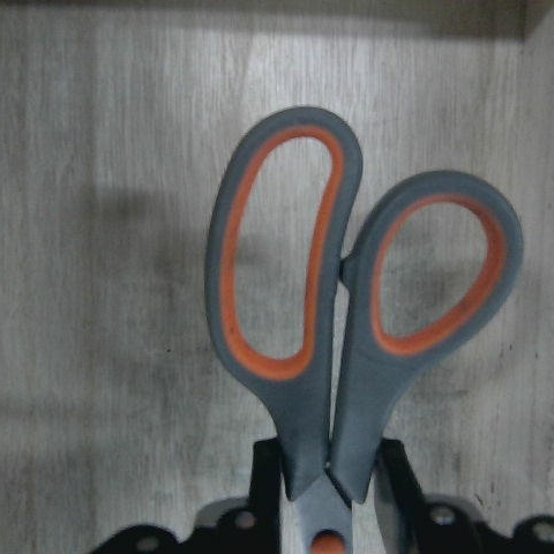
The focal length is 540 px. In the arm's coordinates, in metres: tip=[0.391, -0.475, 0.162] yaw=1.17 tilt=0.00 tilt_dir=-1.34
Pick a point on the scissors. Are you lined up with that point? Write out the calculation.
Scissors: pixel (327, 470)
Going straight down, the gripper lands at: (327, 471)
Gap right in the picture ≈ 0.000 m
Gap up in the picture ≈ 0.005 m
Picture right, in the arm's axes = (cos(yaw), sin(yaw)) = (cos(1.17), sin(1.17)) = (0.390, 0.921)
Picture up, in the arm's axes = (-sin(yaw), cos(yaw)) = (-0.921, 0.390)
Move = gap right · picture right + gap up · picture up = 0.000 · (0.390, 0.921) + 0.005 · (-0.921, 0.390) = (-0.005, 0.002) m
Target = tip + move = (0.391, -0.475) + (-0.005, 0.002) = (0.386, -0.473) m
Distance to move = √((-0.005)² + 0.002²) = 0.005 m
Lined up (within 0.02 m)? 0.005 < 0.02, so yes
